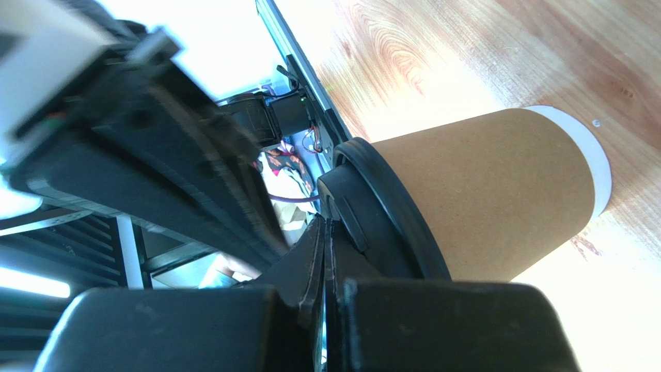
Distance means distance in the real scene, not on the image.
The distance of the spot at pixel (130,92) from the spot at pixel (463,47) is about 16.4 centimetres.
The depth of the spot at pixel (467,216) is 11.3 centimetres.
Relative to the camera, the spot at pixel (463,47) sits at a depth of 18.2 centimetres.
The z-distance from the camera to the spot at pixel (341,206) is 11.8 centimetres.
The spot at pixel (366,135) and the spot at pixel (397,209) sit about 27.8 centimetres from each other.
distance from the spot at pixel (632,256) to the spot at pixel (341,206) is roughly 12.4 centimetres
